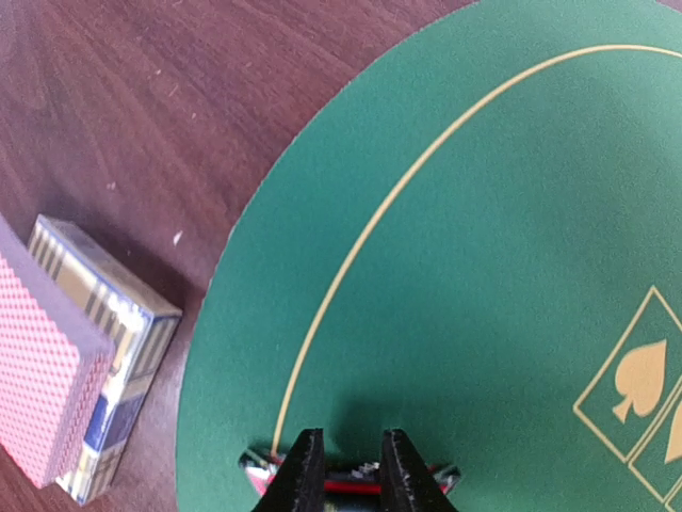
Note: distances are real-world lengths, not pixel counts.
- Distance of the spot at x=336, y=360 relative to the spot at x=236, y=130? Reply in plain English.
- The spot at x=236, y=130 and the spot at x=336, y=360 are 83 millimetres apart.
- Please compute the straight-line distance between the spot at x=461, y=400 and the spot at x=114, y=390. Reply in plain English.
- The straight-line distance between the spot at x=461, y=400 and the spot at x=114, y=390 is 109 millimetres.
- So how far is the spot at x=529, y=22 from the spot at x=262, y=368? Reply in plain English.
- The Euclidean distance from the spot at x=529, y=22 to the spot at x=262, y=368 measures 163 millimetres.
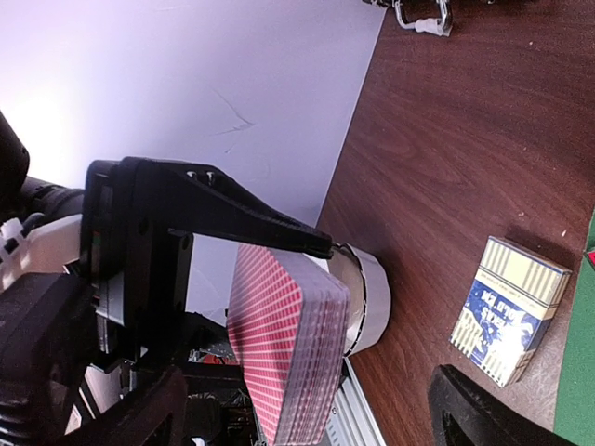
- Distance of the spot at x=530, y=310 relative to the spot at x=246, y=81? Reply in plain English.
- The spot at x=246, y=81 and the spot at x=530, y=310 are 471 millimetres apart.
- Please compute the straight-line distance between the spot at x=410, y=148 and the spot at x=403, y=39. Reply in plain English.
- The straight-line distance between the spot at x=410, y=148 and the spot at x=403, y=39 is 157 millimetres.
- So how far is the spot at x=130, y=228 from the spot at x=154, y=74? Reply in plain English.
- The Euclidean distance from the spot at x=130, y=228 to the spot at x=154, y=74 measures 422 millimetres.
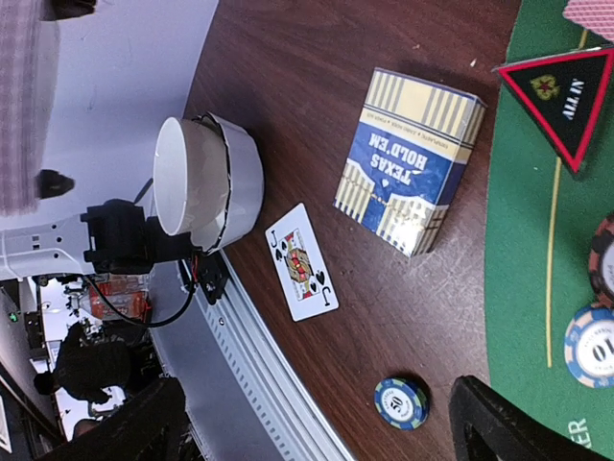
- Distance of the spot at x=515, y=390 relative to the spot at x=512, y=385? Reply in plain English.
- The spot at x=512, y=385 and the spot at x=515, y=390 are 4 millimetres apart.
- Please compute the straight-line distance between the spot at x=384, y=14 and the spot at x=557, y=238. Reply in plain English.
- The straight-line distance between the spot at x=384, y=14 and the spot at x=557, y=238 is 172 millimetres.
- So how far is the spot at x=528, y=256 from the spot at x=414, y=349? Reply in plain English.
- The Euclidean distance from the spot at x=528, y=256 to the spot at x=414, y=349 measures 94 millimetres.
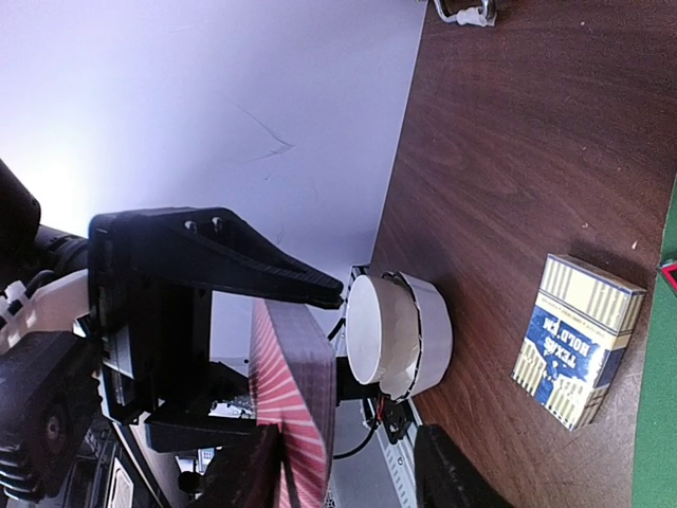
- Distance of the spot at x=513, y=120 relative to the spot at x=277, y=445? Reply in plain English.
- The spot at x=277, y=445 and the spot at x=513, y=120 are 279 millimetres apart.
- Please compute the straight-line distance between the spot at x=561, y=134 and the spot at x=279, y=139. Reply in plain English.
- The straight-line distance between the spot at x=561, y=134 and the spot at x=279, y=139 is 393 millimetres.
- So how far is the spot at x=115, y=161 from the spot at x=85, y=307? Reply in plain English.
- The Euclidean distance from the spot at x=115, y=161 to the spot at x=85, y=307 measures 449 millimetres.
